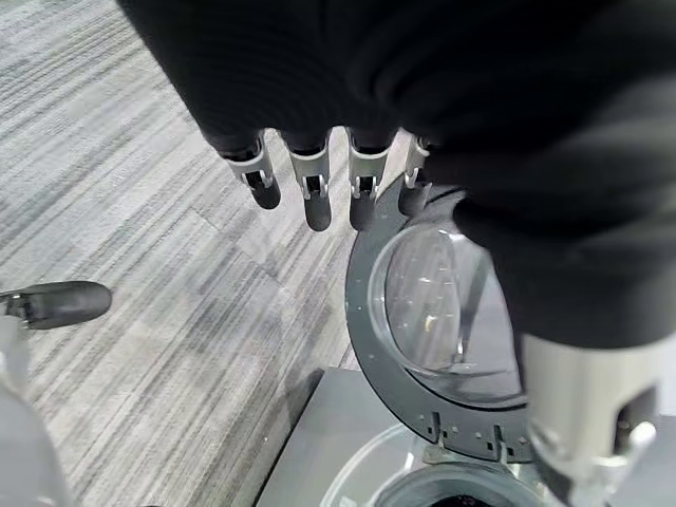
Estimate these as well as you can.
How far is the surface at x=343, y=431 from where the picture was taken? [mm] 600 mm.
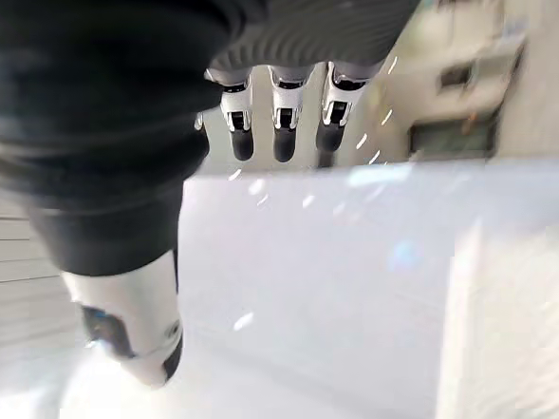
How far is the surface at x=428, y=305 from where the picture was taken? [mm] 744 mm.
